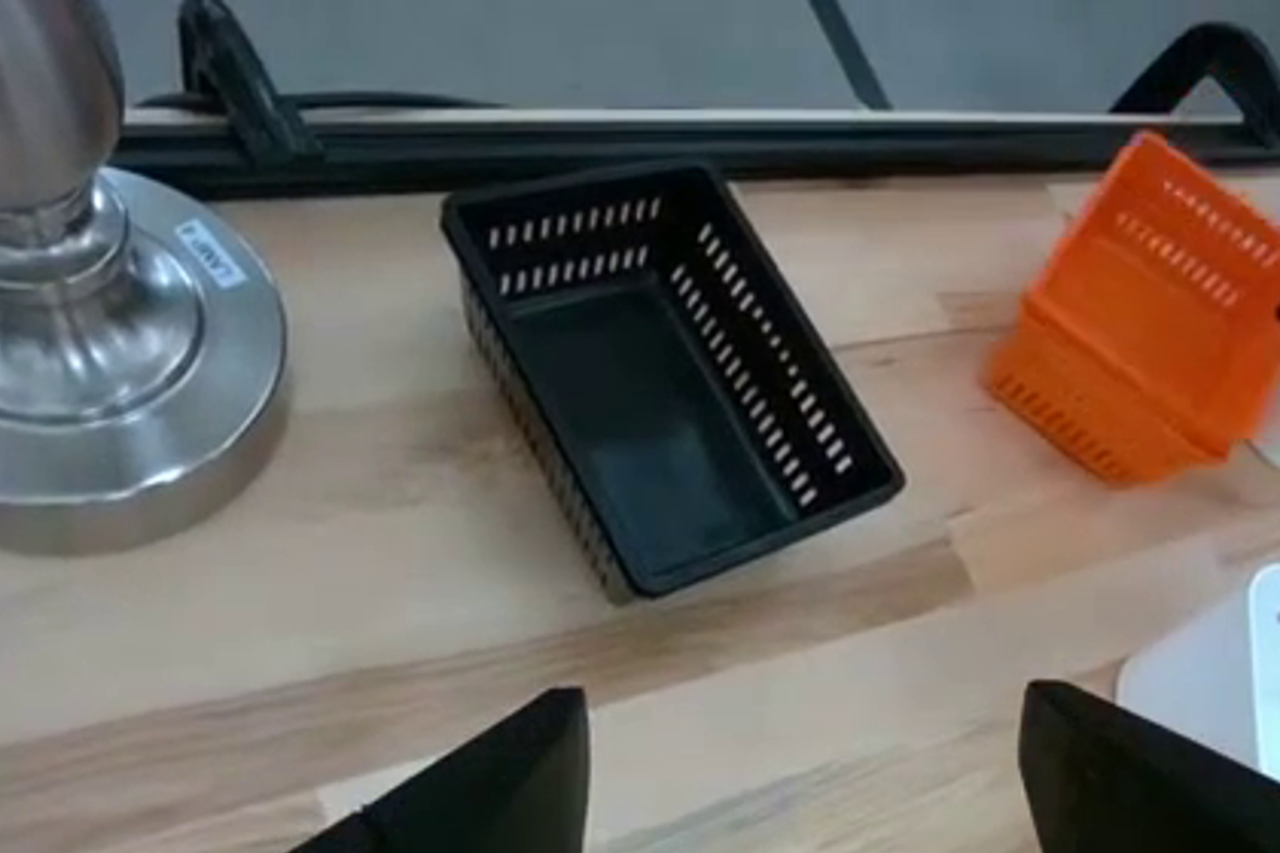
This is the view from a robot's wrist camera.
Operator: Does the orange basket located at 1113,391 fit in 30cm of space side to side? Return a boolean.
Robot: True
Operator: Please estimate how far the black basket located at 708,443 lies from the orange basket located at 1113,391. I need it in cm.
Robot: 18.4
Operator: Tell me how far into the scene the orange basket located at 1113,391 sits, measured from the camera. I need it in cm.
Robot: 43.4
